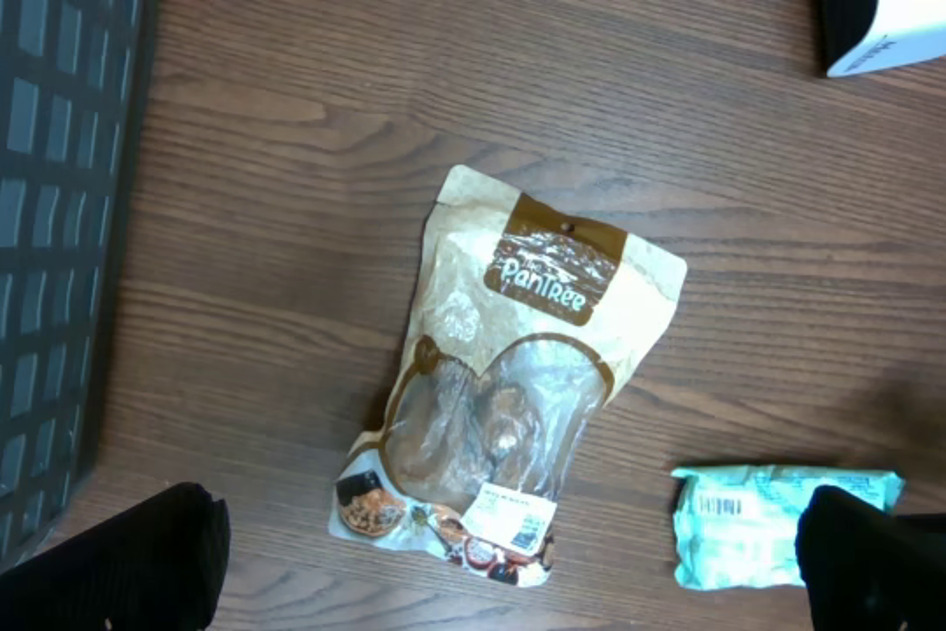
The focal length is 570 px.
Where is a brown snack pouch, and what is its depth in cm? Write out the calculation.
Location: (547, 290)
Opposite edges: (435, 554), (570, 218)
Size in pixels = √((570 − 435)² + (554 − 218)²) = 362 px
Real size ≈ 21.4 cm
Depth = focal length × real size ÷ size in pixels = 570 × 21.4 ÷ 362 = 33.7 cm
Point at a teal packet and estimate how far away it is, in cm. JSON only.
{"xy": [741, 502], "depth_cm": 34.9}
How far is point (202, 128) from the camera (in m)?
0.328
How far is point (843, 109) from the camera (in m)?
0.355
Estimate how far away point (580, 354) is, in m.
0.341
